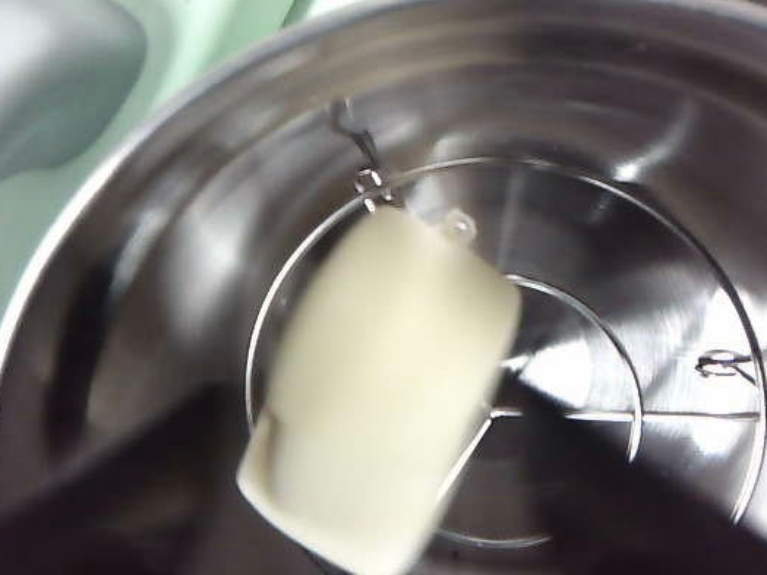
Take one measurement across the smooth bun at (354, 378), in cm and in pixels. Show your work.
True size: about 3.7 cm
Edges: (280, 342), (478, 440)
Size in the image = sqrt((478 - 280)^2 + (440 - 342)^2) = 221 px
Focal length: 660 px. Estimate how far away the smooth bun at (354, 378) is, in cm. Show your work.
Distance from the camera = focal length * true size / size in the image = 660 * 3.7 / 221 = 11.0 cm
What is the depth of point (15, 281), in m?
0.150
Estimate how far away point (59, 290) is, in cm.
9.0
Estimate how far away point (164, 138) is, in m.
0.084
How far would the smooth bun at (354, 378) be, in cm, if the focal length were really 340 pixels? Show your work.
Distance from the camera = focal length * true size / size in the image = 340 * 3.7 / 221 = 5.7 cm
